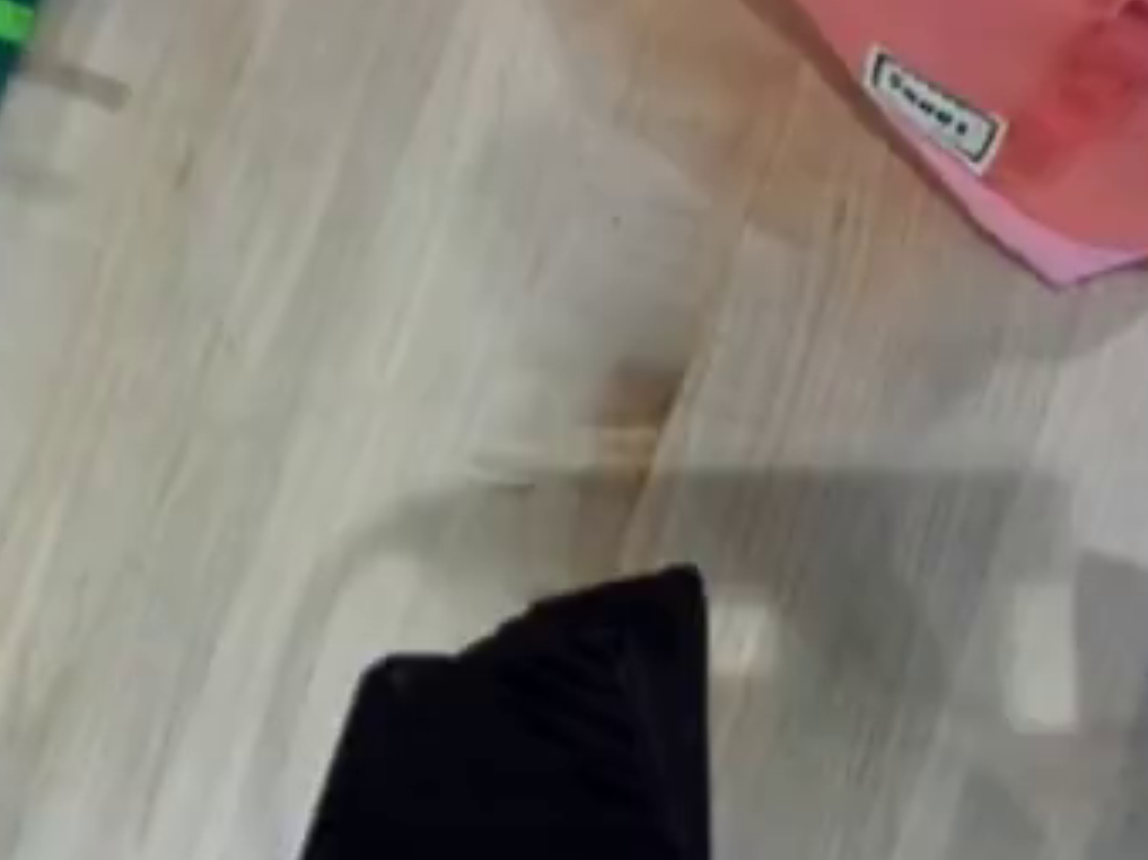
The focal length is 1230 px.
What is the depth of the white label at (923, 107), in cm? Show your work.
True size ≈ 3.7 cm
Edge pixels: (865, 73), (996, 150)
Apparent size = √((996 − 865)² + (150 − 73)²) = 152 px
Distance from the camera = focal length × true size / apparent size = 1230 × 3.7 / 152 = 29.9 cm
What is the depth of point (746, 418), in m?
0.321
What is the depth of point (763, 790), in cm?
31.5
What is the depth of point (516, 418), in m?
0.323
